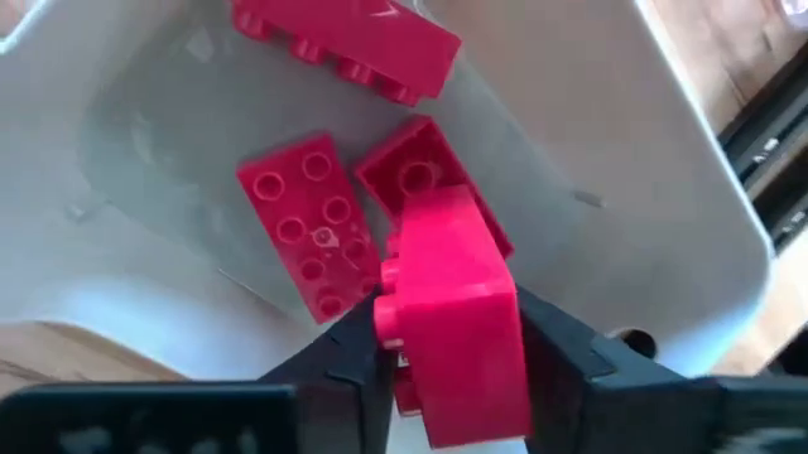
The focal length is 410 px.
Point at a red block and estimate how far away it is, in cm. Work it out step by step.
Pixel: (296, 184)
Edges: (276, 246), (360, 210)
Size in pixels = √((360 − 276)² + (246 − 210)²) = 91 px
Physical size ≈ 3.1 cm
Depth = focal length × physical size ÷ size in pixels = 410 × 3.1 ÷ 91 = 14.0 cm
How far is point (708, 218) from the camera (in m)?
0.127
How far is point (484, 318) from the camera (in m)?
0.070
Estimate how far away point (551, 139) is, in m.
0.169
